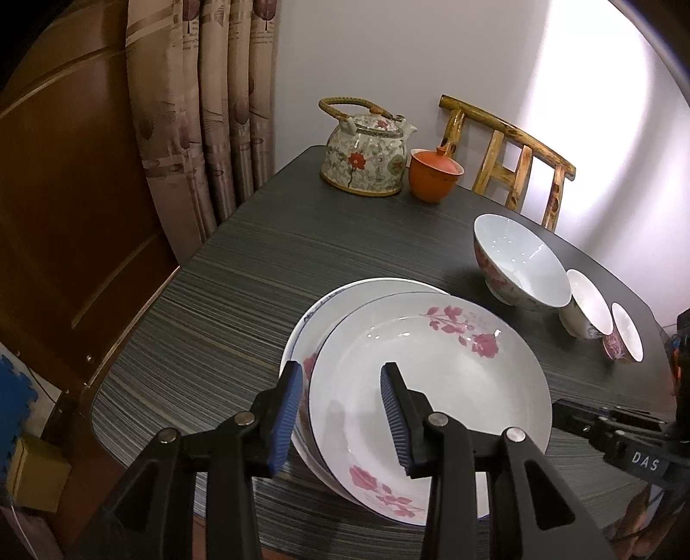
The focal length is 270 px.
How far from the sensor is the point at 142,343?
7.26 inches

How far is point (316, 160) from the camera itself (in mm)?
435

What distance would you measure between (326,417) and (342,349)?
0.048 m

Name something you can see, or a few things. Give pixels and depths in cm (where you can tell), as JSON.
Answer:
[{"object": "top plate", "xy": [431, 375], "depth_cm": 18.6}, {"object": "large bowl", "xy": [522, 263], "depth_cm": 29.8}, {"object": "door", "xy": [65, 194]}, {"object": "medium bowl", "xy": [589, 308]}, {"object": "small red-patterned bowl", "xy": [625, 334]}, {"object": "wooden chair", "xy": [523, 171], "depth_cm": 49.1}]

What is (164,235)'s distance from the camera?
28.35 inches

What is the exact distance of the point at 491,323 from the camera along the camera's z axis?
192mm

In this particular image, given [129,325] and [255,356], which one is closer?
[255,356]

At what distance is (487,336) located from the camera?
0.192 m

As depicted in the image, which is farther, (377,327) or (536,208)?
(536,208)

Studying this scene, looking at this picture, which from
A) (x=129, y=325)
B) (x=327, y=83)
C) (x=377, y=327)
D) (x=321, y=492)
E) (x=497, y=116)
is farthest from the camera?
(x=129, y=325)

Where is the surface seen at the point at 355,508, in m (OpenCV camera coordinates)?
(0.011, 0.144, 0.138)

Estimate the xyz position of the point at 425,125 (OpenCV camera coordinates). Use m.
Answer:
(0.226, -0.453, 0.562)

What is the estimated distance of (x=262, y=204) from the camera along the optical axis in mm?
328

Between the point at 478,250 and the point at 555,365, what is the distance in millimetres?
175

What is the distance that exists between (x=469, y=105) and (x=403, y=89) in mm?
172

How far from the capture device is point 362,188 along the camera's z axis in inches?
14.24

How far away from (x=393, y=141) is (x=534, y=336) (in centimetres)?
32.1

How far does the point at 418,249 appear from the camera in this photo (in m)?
0.313
